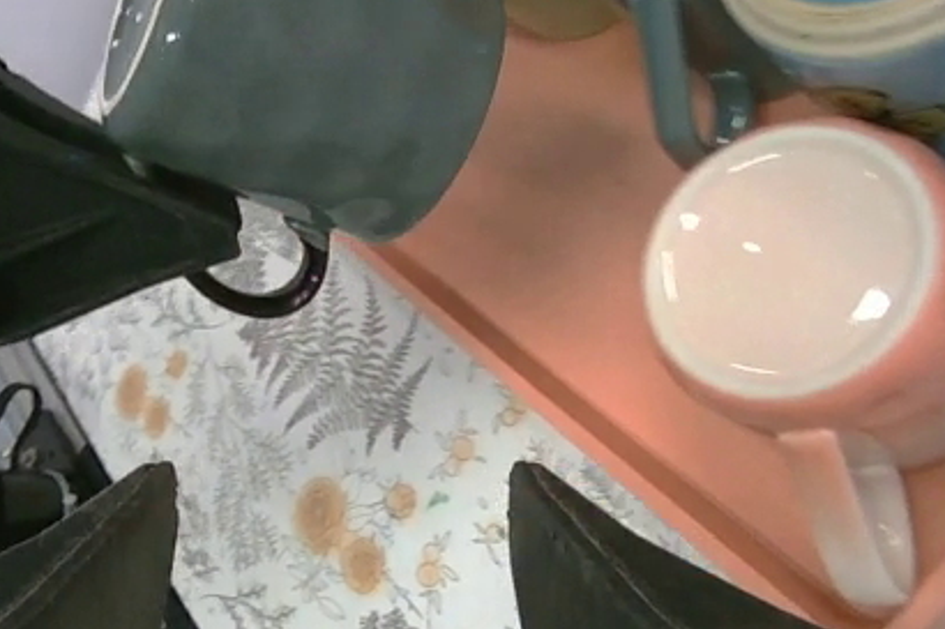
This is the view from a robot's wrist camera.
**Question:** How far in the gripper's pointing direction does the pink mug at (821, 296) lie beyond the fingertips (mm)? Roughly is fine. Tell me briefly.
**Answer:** 72 mm ahead.

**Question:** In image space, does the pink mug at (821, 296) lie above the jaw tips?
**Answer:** Yes.

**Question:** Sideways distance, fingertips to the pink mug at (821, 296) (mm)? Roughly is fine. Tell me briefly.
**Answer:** For the pink mug at (821, 296): 116 mm to the right.

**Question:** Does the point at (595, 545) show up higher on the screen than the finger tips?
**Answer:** No.

